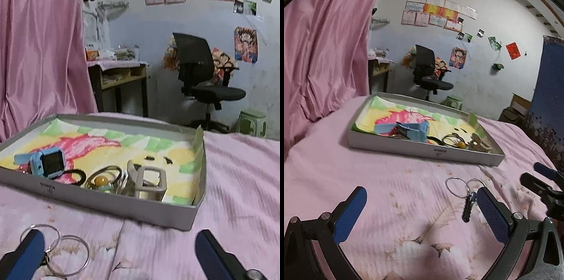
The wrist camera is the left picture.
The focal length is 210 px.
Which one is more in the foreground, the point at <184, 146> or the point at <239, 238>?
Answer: The point at <239, 238>
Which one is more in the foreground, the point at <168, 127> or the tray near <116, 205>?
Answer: The tray near <116, 205>
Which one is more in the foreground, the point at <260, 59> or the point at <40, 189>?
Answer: The point at <40, 189>
